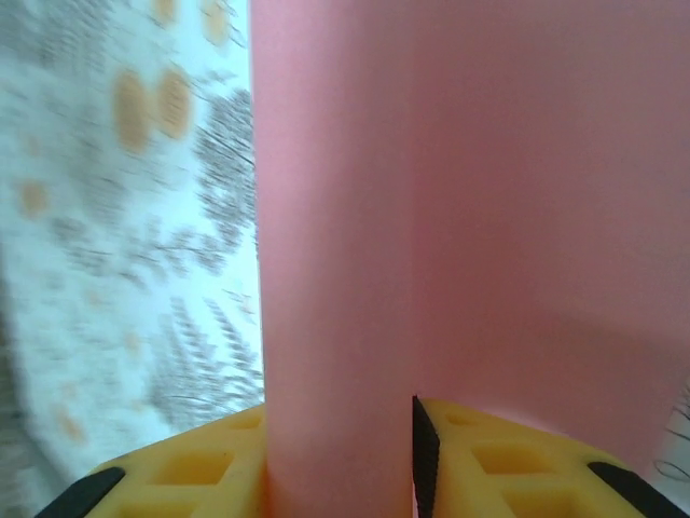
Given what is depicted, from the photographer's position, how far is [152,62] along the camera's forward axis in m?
0.182

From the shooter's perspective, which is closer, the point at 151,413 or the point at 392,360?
the point at 392,360

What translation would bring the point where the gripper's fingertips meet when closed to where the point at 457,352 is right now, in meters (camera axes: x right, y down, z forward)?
(0.027, -0.011, 0.015)

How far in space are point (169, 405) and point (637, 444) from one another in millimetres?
218

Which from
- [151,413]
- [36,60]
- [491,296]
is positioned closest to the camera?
[491,296]

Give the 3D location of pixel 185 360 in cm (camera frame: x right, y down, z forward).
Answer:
(-8.0, 5.1, 20.8)

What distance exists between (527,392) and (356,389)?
0.055 metres

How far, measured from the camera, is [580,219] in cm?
8.5

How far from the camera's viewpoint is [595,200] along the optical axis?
3.26 inches

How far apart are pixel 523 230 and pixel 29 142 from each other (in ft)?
1.202

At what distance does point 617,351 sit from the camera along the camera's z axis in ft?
0.278

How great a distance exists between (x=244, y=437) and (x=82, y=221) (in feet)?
0.843

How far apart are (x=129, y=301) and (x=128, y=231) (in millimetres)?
43

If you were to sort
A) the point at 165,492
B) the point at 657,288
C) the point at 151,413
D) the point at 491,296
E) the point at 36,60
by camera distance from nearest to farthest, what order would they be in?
the point at 165,492, the point at 657,288, the point at 491,296, the point at 151,413, the point at 36,60

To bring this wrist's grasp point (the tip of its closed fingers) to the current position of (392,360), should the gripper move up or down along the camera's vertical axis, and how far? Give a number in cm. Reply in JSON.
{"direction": "up", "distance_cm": 2.0}

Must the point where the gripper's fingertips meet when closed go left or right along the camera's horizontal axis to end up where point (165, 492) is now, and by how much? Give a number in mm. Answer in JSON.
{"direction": "left", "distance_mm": 26}

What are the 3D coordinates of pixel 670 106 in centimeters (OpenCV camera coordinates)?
(5.6, -2.7, 7.3)

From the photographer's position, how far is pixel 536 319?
3.71 inches

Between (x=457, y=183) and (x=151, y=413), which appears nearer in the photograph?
(x=457, y=183)

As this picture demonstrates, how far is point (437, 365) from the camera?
0.372 ft

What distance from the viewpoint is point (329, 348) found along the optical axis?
0.206ft

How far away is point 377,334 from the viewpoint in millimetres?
64

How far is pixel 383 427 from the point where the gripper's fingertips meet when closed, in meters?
0.029

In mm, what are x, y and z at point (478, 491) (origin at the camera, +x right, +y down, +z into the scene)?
(17, 31, 56)

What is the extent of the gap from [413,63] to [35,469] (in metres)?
0.676

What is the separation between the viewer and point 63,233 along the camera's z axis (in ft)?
0.984

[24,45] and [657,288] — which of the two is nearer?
[657,288]
